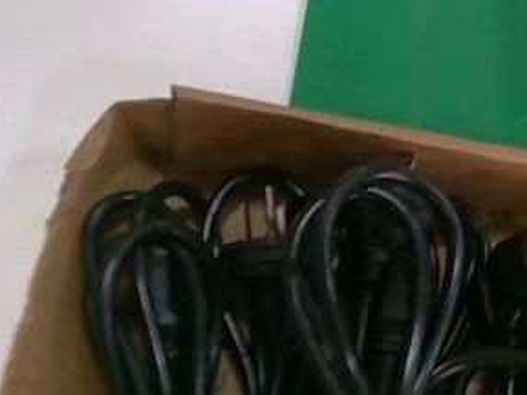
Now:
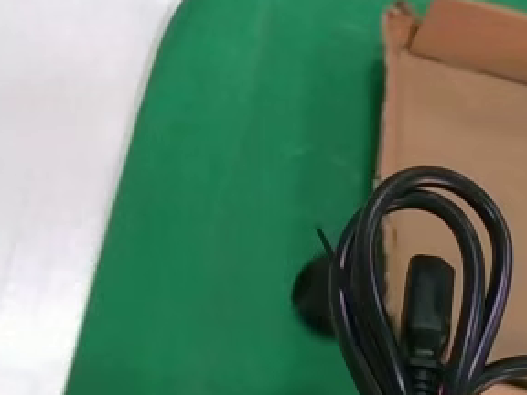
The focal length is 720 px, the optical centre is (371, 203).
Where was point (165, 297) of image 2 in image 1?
[376, 39]
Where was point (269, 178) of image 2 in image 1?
out of view
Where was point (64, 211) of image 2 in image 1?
out of view
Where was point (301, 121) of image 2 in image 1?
out of view
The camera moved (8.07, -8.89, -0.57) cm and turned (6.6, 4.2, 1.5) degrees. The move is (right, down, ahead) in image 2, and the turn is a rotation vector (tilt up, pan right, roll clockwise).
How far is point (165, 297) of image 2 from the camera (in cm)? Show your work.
Same point in image 1: (376, 39)
Lens distortion: small
With the camera's turn undone = (376, 39) rotated by (-6.6, -4.2, -1.5) degrees = (320, 125)
Disparity in y = 125 − 297 = -172 px
Pixels from centre = 125 − 203 = -78 px
Depth = (focal length × move down − pixels from centre × move ahead) / disparity = (720 × (-8.89) − (-78) × (-0.57)) / (-172) = (-6400.8 − 44.46) / (-172) = -6445.26 / (-172) = 37.5 cm
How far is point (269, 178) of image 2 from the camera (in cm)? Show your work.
Same point in image 1: out of view, so can't triangulate
Depth ≈ 42.5 cm
